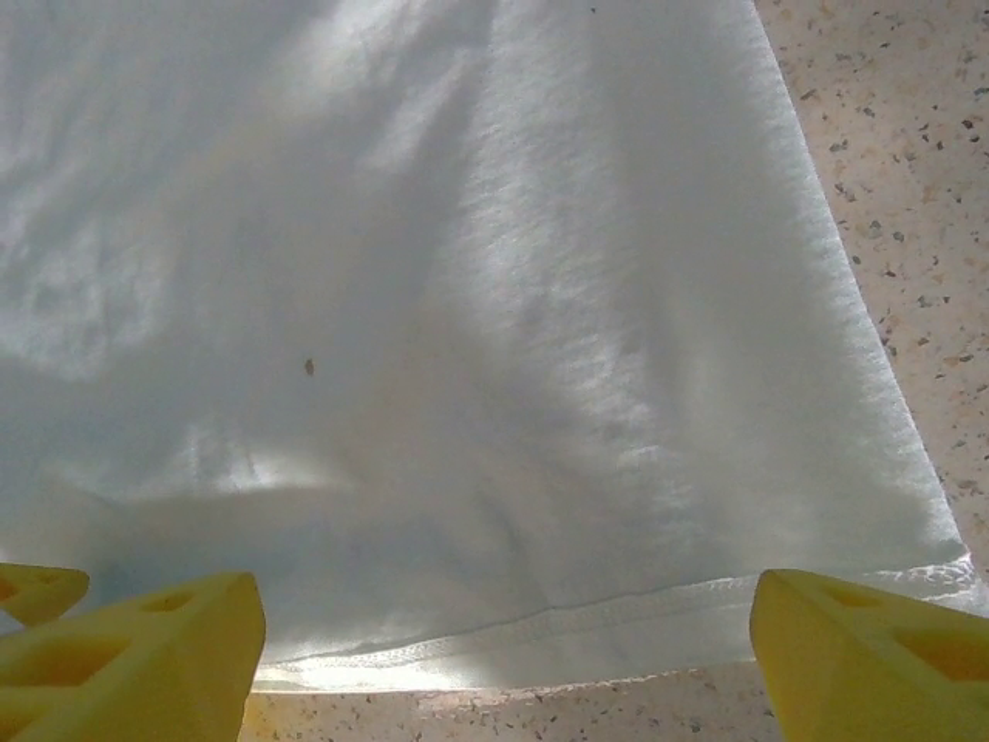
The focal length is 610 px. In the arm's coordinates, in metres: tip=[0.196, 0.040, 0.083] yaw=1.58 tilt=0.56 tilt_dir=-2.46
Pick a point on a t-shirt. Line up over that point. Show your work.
T-shirt: at (465, 309)
Where the gripper would land: (606, 497)
Error right in the picture ≈ -0.040 m
Error up in the picture ≈ 0.051 m
Picture right, in the arm's axes = (cos(yaw), sin(yaw)) = (cos(1.58), sin(1.58)) = (-0.009, 1.000)
Picture up, in the arm's axes = (-sin(yaw), cos(yaw)) = (-1.000, -0.009)
Move = error right × picture right + error up × picture up = -0.040 × (-0.009, 1.000) + 0.051 × (-1.000, -0.009) = (-0.051, -0.040) m
Target = tip + move = (0.196, 0.040) + (-0.051, -0.040) = (0.145, 0.000) m
Length of the move = √((-0.051)² + (-0.040)²) = 0.065 m
Lined up before moving (within 0.02 m)? 0.065 ≥ 0.02, so no
